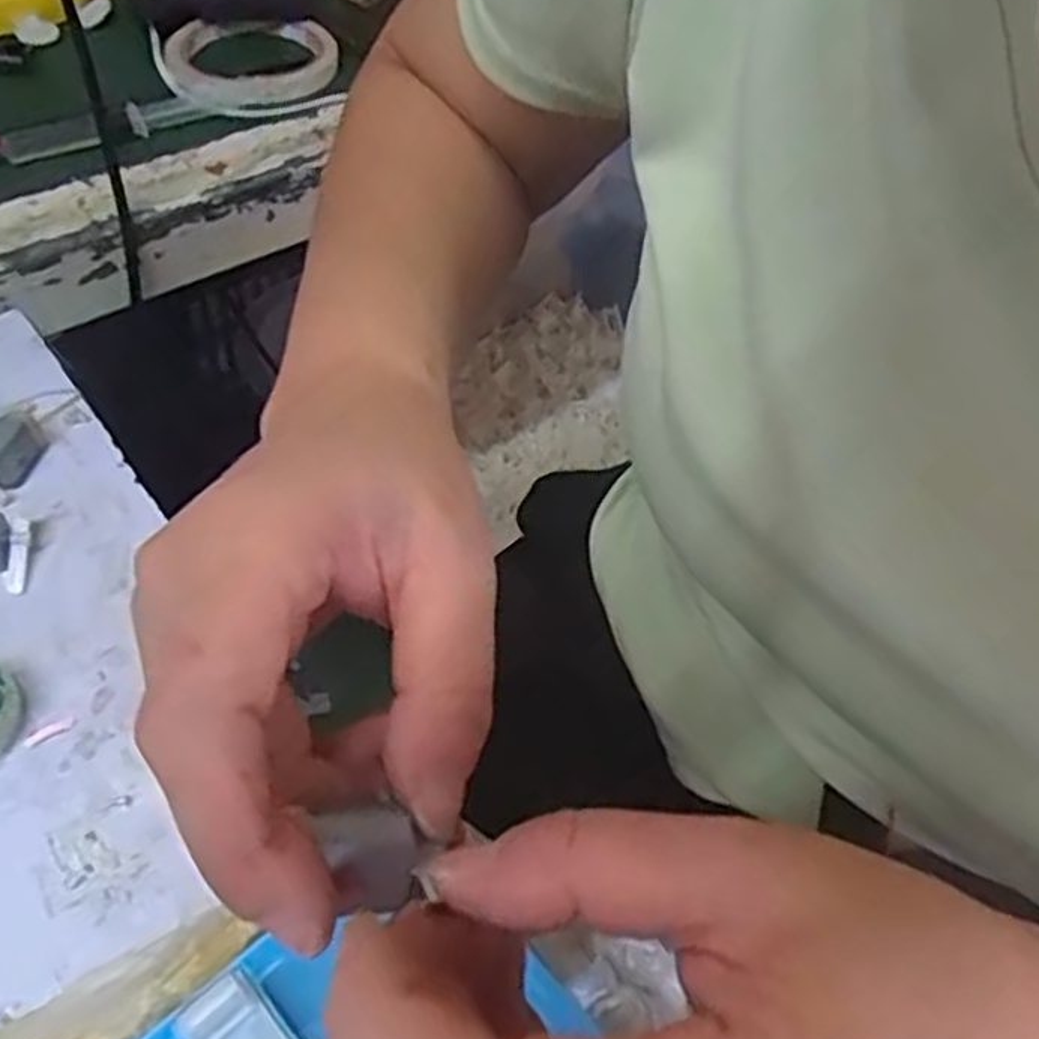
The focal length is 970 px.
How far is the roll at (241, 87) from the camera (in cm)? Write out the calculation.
Edges: (156, 64), (339, 66)
Physical size: about 10.8 cm
Size in the image = sqrt((339 - 156)^2 + (66 - 64)^2) = 183 px
Distance = focal length * physical size / size in the image = 970 * 10.8 / 183 = 57.2 cm
